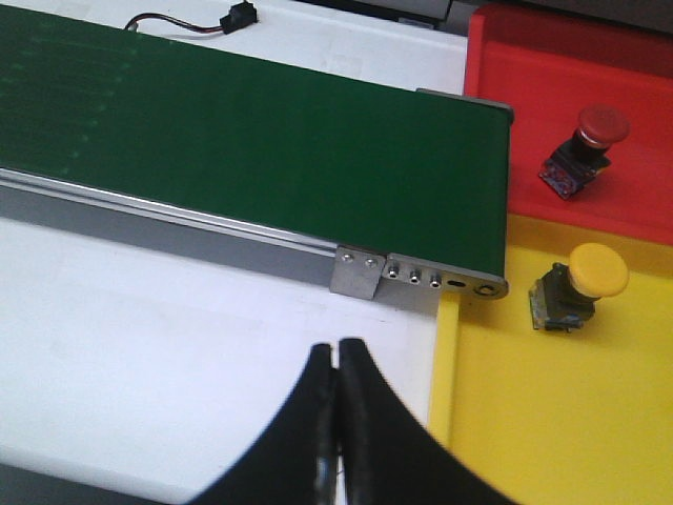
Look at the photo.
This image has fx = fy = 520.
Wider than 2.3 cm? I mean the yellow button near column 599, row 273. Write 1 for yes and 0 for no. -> 1
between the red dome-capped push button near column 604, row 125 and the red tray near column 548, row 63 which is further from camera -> red tray
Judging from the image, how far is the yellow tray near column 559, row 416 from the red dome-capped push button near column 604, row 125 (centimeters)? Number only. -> 21.5
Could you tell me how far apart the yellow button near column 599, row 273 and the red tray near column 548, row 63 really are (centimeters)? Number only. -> 29.7
